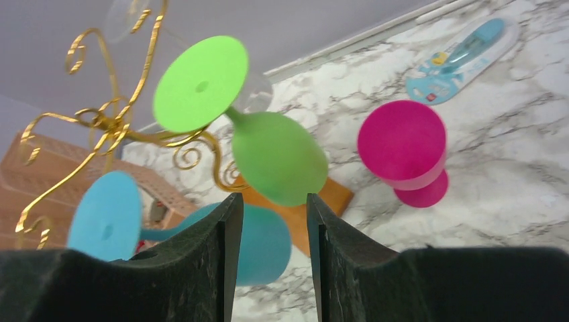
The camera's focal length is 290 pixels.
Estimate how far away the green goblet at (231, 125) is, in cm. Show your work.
Real size ~ 16.6 cm
Edges: (179, 56), (292, 205)
Size in the image = sqrt((292 - 179)**2 + (205 - 56)**2) = 187 px
Depth = focal length * real size / size in the image = 290 * 16.6 / 187 = 25.7 cm
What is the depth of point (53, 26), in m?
0.50
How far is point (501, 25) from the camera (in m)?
0.41
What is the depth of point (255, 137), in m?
0.24
